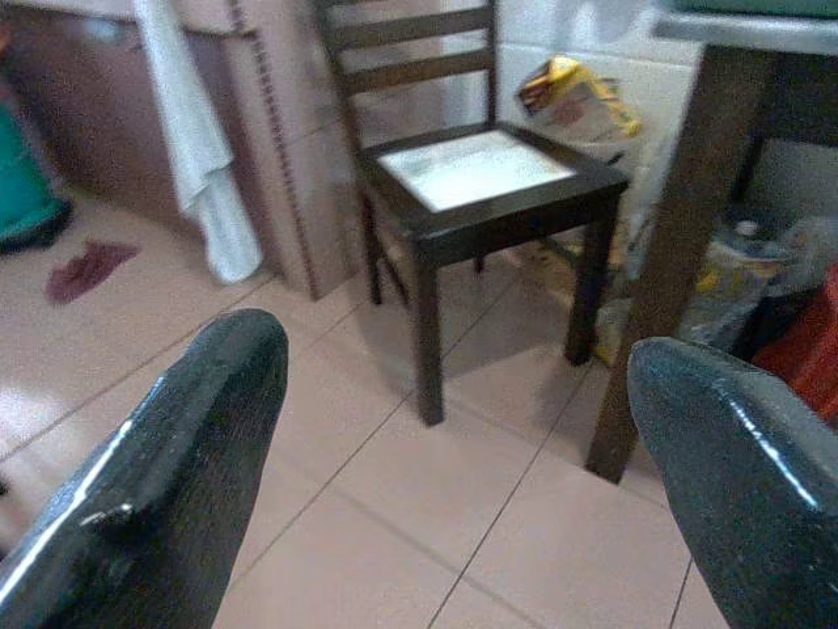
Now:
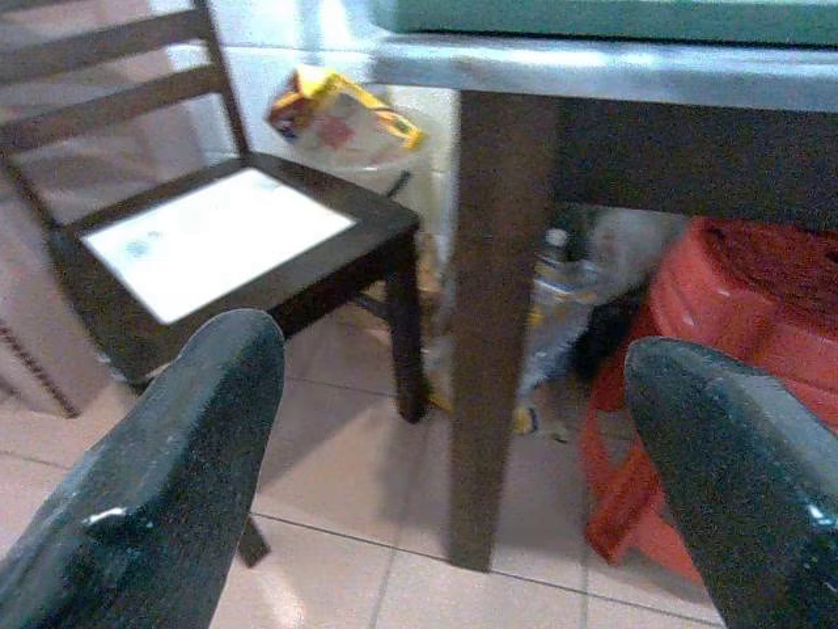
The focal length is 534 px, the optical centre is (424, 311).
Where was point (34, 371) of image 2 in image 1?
[304, 257]
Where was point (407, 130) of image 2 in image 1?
[628, 120]
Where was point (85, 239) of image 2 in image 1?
[379, 158]
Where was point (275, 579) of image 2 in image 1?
[445, 441]
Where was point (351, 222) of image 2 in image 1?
[572, 173]
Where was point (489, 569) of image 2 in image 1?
[619, 483]
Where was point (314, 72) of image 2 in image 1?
[565, 61]
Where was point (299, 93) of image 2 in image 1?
[548, 76]
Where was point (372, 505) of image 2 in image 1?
[529, 413]
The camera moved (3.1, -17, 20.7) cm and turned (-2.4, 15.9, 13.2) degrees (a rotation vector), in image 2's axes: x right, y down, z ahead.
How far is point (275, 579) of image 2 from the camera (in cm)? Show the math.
Match in image 1: (445, 441)
Lens distortion: small
With the camera's turn undone = (445, 441) rotated by (2.4, -15.9, -13.2) degrees = (324, 429)
Disparity in y = 429 - 579 = -150 px
Pixels from centre = 429 - 311 = 118 px
Depth = (focal length * move down - pixels from centre * move ahead) / disparity = (534 * (-17) - 118 * 20.7) / (-150) = (-9078 - 2442.6) / (-150) = -11520.6 / (-150) = 76.8 cm
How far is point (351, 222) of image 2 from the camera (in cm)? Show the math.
Match in image 1: (572, 173)
Lens distortion: small
With the camera's turn undone = (572, 173) rotated by (2.4, -15.9, -13.2) degrees = (385, 140)
Disparity in y = 140 - 222 = -82 px
Pixels from centre = 140 - 311 = -171 px
Depth = (focal length * move down - pixels from centre * move ahead) / disparity = (534 * (-17) - (-171) * 20.7) / (-82) = (-9078 - (-3539.7)) / (-82) = -5538.3 / (-82) = 67.5 cm
